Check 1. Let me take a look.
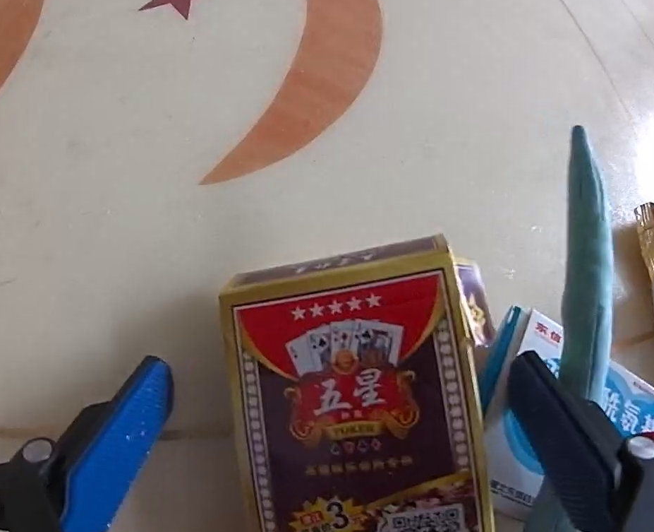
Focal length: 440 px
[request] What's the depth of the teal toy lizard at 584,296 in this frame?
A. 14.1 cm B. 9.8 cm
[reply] B
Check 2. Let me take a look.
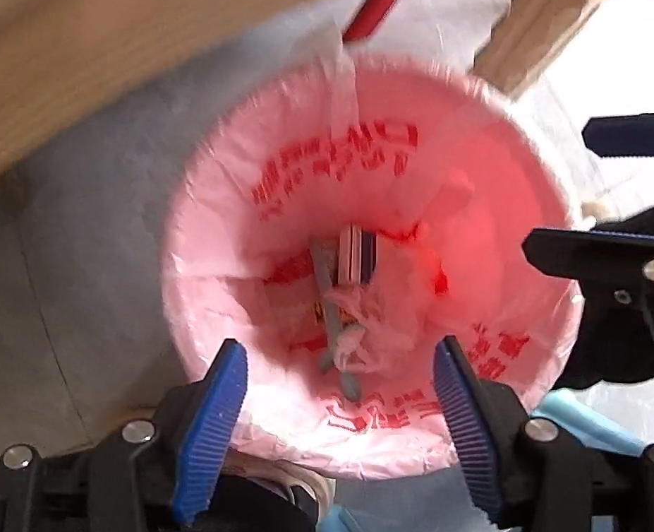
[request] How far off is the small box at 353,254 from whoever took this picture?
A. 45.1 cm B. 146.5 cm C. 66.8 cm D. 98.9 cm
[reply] A
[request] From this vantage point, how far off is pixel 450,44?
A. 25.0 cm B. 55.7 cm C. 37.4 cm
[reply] B
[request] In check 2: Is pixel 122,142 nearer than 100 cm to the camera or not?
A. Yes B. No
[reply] A
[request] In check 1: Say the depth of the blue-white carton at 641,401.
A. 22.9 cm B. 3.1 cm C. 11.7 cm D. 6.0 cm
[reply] C
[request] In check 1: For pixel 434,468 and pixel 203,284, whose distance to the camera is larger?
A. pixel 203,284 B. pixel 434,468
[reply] A
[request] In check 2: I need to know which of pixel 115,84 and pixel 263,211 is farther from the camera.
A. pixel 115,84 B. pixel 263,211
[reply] B
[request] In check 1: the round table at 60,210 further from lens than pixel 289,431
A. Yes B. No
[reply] A
